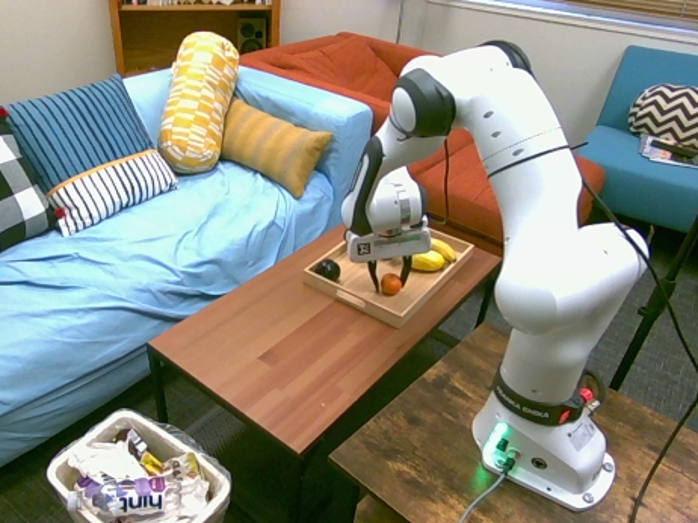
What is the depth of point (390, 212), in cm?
123.4
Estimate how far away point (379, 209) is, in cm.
122.6
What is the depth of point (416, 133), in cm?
105.5
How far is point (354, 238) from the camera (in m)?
1.407
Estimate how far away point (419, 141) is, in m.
1.063
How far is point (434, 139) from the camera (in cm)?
105.7
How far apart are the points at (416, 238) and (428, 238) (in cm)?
2.8
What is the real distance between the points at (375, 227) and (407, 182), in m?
0.124
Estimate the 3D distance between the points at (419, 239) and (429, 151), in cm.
36.3
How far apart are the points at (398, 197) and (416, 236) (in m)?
0.200
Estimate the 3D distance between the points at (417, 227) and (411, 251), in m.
0.073
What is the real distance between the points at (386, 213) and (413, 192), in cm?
7.5
